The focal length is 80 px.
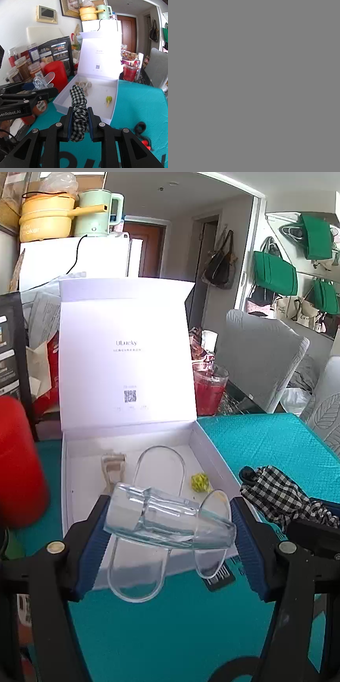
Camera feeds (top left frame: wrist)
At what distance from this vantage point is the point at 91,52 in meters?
0.405

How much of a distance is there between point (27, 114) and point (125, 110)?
32.2 centimetres

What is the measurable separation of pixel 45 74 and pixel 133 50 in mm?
4031

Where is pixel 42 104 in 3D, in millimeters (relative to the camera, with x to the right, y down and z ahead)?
(-169, 83, 282)

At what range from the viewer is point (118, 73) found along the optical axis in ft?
1.159

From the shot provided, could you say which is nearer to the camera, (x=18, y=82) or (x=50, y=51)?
(x=18, y=82)

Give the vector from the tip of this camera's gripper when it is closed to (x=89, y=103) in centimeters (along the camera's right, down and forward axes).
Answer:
(2.7, 3.9, 20.1)

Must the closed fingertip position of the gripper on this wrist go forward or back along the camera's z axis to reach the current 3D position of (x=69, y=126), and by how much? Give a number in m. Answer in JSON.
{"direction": "back", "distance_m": 0.053}

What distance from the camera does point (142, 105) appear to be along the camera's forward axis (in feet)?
0.898

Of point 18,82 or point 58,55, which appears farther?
point 58,55

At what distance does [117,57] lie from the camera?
13.87 inches

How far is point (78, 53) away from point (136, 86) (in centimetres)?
41.6

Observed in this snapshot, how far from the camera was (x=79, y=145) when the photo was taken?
195 millimetres

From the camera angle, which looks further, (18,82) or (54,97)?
(54,97)

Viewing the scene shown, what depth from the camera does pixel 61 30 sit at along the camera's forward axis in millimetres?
627

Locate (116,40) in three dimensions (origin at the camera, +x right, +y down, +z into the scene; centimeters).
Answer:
(17.4, -23.4, 35.2)

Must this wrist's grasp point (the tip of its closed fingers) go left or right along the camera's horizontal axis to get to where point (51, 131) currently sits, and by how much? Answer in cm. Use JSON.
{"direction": "left", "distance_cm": 2.6}

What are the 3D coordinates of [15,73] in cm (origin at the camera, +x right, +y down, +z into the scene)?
(-27.5, -4.8, 22.8)

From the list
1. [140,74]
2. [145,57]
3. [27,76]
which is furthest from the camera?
[145,57]

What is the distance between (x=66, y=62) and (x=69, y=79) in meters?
0.110

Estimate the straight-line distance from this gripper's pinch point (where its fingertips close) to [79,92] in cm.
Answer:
3.0

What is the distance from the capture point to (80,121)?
9.3 cm

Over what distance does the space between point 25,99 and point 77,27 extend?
0.737m

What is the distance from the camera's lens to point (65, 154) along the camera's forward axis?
0.166 meters

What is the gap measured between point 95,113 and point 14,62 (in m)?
0.403

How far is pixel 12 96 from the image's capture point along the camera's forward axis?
0.076 metres

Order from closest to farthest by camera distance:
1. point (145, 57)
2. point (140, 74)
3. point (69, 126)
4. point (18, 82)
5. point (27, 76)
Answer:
1. point (69, 126)
2. point (18, 82)
3. point (27, 76)
4. point (140, 74)
5. point (145, 57)
